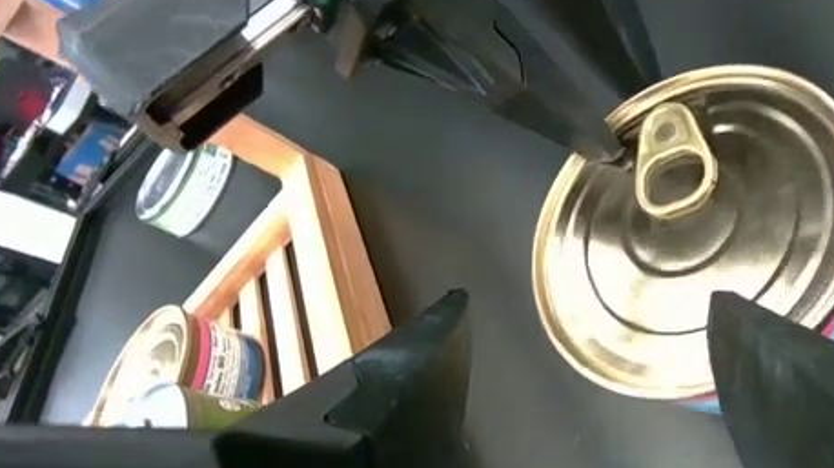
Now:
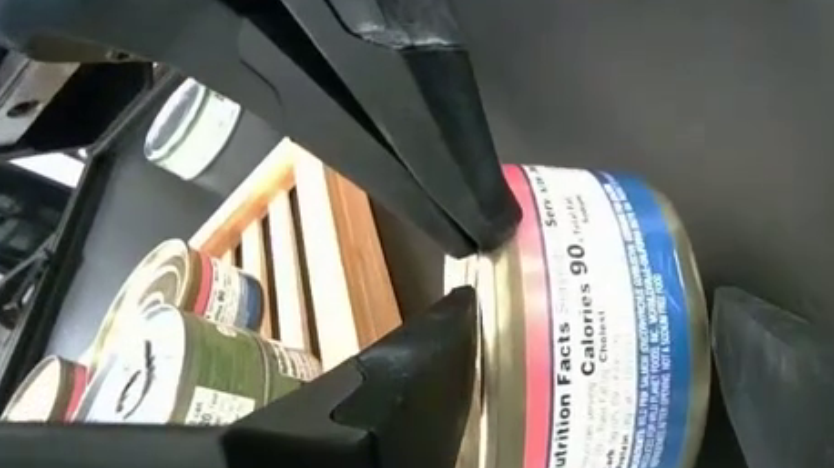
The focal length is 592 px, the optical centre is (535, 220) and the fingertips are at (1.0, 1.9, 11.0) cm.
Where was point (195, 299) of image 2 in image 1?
[195, 368]
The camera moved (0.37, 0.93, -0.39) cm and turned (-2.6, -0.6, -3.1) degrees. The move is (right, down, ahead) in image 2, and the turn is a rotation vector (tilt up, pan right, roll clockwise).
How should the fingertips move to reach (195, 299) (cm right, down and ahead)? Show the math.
Same point in image 1: (195, 368)
Lens distortion: small
Without the rotation = (195, 368) rotated by (2.6, 0.6, 3.1) degrees = (200, 321)
Disparity in y = 321 - 299 = 22 px
Pixels from centre = 321 - 220 = 101 px
Depth = (focal length * move down - pixels from centre * move ahead) / disparity = (592 * 0.93 - 101 * (-0.39)) / 22 = (550.56 - (-39.39)) / 22 = 589.95 / 22 = 26.8 cm
Right of the camera = (x - centre x) * depth / focal length = (195 - 535) * 26.8 / 592 = -15.4 cm
Down from the camera = (y - centre y) * depth / focal length = (299 - 220) * 26.8 / 592 = 3.6 cm
Offset = (right, down, depth) - fingertips = (-15.4, 3.6, 26.8) - (1.0, 1.9, 11.0) = (-16.4, 1.7, 15.8) cm
Is that point where the fingertips would close? no
